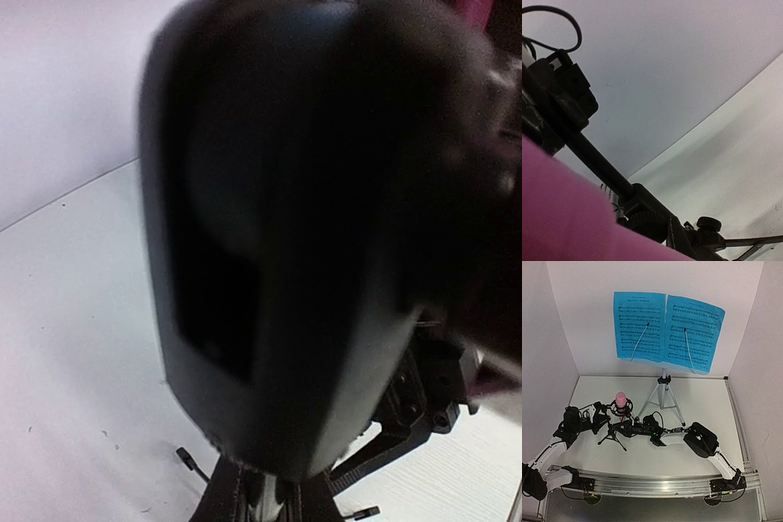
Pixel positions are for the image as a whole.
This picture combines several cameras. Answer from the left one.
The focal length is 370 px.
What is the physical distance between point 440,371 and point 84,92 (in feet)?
1.871

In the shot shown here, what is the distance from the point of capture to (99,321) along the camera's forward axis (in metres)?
0.371

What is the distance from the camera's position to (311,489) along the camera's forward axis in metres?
0.064

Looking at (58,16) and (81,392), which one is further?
(58,16)

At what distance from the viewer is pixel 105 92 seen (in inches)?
20.11

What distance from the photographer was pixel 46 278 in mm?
402

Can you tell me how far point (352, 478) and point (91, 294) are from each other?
348mm

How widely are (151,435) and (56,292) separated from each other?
0.685ft

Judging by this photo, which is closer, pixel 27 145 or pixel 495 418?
pixel 495 418

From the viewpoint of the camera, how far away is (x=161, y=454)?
0.923 ft

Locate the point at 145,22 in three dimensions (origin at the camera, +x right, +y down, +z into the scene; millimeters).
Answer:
(-188, -380, 489)

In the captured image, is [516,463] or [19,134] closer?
[516,463]

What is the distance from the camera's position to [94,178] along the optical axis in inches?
21.83

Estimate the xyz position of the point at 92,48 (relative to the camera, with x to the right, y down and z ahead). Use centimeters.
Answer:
(-25.1, -31.3, 44.8)

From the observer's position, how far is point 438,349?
14.9 cm

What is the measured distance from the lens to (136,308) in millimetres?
388

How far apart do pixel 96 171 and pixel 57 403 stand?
40.8cm
